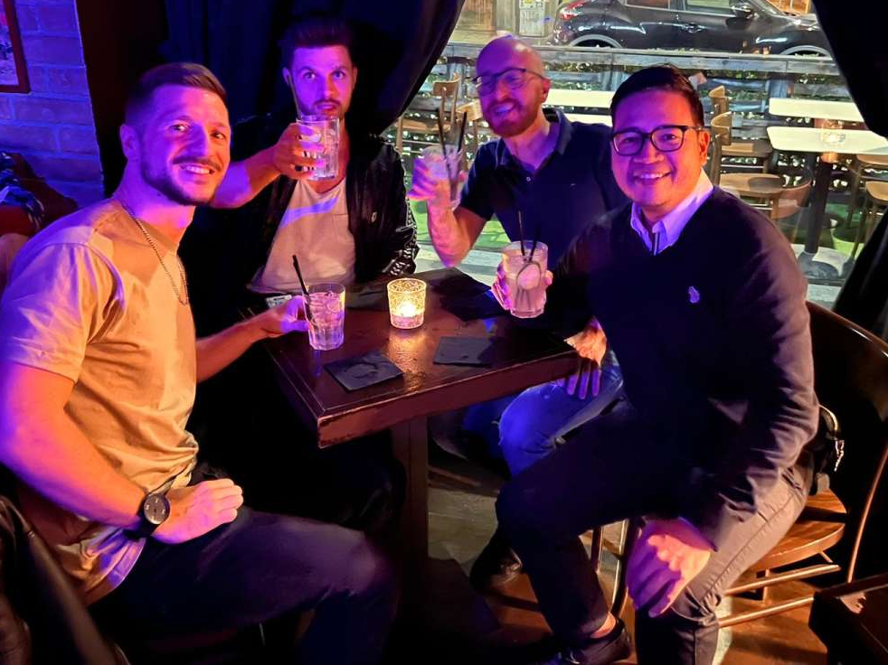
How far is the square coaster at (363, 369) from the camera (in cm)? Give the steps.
Edge pixels: (324, 366), (402, 374)
Actual size ~ 16.1 cm
Apparent size = sqrt((402 - 324)**2 + (374 - 366)**2) = 78 px
Focal length ~ 710 px
Distance = focal length * actual size / apparent size = 710 * 16.1 / 78 = 146.6 cm
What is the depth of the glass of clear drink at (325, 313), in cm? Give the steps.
Edge pixels: (325, 284), (325, 351)
Actual size ~ 14.7 cm
Apparent size = 351 - 284 = 67 px
Distance = focal length * actual size / apparent size = 710 * 14.7 / 67 = 155.8 cm
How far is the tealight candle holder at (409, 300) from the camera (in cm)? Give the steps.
Edge pixels: (406, 277), (406, 330)
Actual size ~ 12.3 cm
Apparent size = 330 - 277 = 53 px
Distance = focal length * actual size / apparent size = 710 * 12.3 / 53 = 164.8 cm
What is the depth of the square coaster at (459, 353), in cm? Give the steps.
Edge pixels: (436, 350), (491, 352)
Actual size ~ 12.0 cm
Apparent size = sqrt((491 - 436)**2 + (352 - 350)**2) = 55 px
Distance = focal length * actual size / apparent size = 710 * 12.0 / 55 = 154.9 cm
